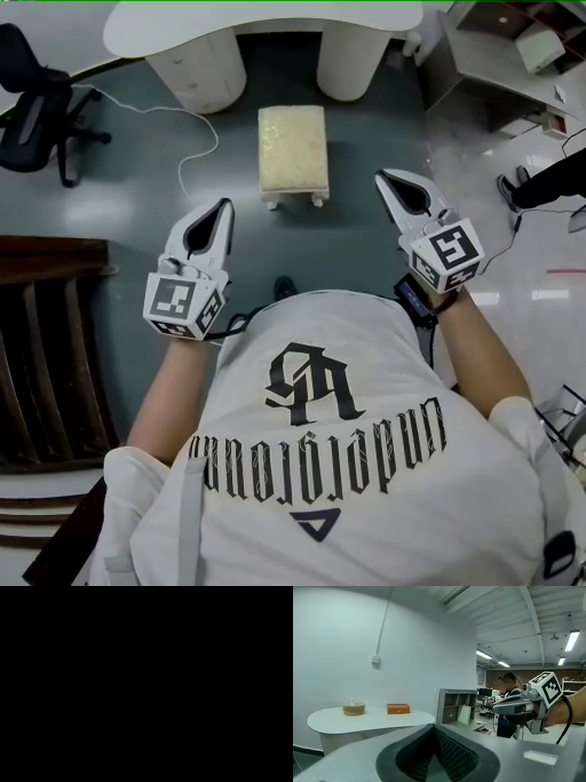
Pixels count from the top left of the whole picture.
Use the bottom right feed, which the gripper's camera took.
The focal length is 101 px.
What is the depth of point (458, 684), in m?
1.867
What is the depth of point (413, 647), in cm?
138.2
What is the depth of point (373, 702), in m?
1.129
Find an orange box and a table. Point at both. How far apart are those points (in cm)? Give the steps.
Orange box: pixel (398, 708), depth ≈ 104.2 cm
Table: pixel (370, 719), depth ≈ 78.9 cm
Gap across the image ≈ 19.0 cm
Depth gap = 104.2 - 78.9 = 25.3 cm
Distance = √(gap across the image² + depth gap²) = √(19.0² + 25.3²) = 31.6 cm
